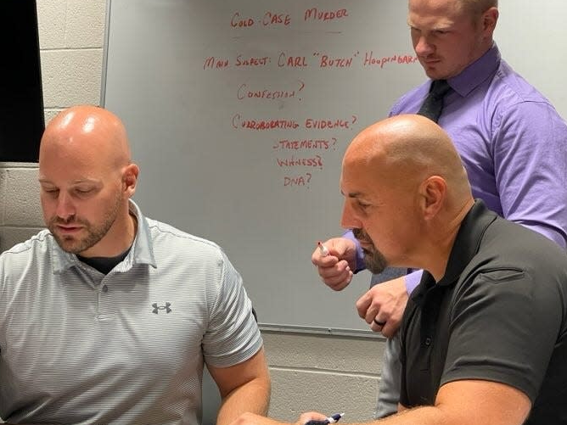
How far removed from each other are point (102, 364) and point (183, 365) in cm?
16

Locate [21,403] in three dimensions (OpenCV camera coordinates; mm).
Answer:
(-533, 388, 1762)

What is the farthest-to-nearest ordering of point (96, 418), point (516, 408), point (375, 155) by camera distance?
point (96, 418) → point (375, 155) → point (516, 408)

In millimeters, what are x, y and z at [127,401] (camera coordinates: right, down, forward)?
(-309, 376, 1725)

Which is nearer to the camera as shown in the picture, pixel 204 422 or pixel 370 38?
pixel 204 422

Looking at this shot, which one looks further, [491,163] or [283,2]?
[283,2]

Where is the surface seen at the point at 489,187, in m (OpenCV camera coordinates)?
(0.43, -0.05, 1.82)

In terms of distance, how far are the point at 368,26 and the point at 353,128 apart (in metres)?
0.35

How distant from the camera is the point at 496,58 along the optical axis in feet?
6.29

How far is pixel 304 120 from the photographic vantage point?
2988 millimetres

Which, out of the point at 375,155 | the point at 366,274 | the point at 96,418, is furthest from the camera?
the point at 366,274

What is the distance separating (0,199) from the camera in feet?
11.0

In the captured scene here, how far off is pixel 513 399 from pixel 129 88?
94.1 inches

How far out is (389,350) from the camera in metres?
1.64

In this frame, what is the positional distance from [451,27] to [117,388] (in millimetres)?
1016

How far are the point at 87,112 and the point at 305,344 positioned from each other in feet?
4.46

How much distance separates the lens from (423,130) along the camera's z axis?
4.33ft

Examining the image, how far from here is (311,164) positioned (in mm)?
2969

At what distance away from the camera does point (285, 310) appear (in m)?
2.98

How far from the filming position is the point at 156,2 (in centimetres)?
322

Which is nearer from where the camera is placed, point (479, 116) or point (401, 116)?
point (401, 116)

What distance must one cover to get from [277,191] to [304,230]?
17 cm

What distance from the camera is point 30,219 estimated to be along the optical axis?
10.8ft
